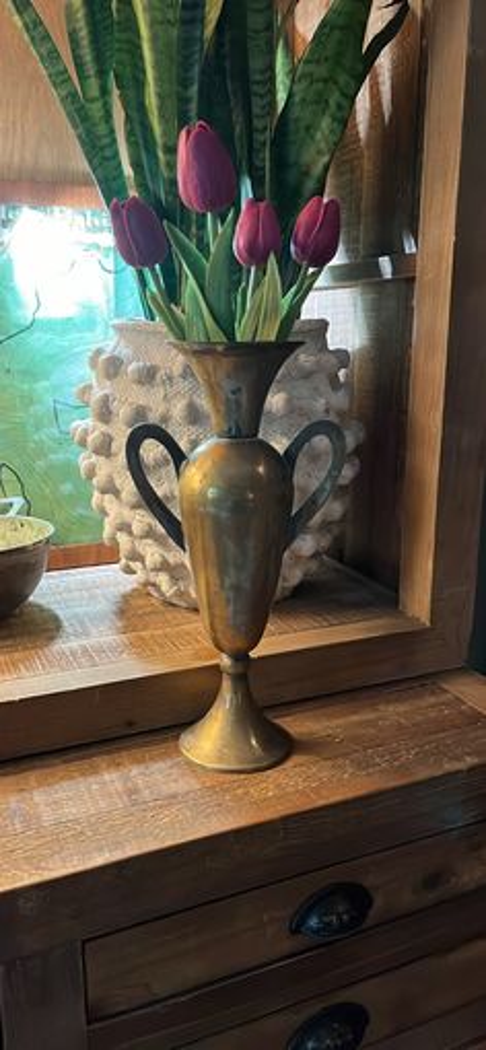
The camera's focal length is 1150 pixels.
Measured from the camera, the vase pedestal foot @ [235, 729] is 94.9cm away.
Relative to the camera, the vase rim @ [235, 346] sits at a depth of 84.5cm.
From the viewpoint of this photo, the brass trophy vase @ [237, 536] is 87.5cm away.
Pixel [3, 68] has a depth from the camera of 117.5cm.
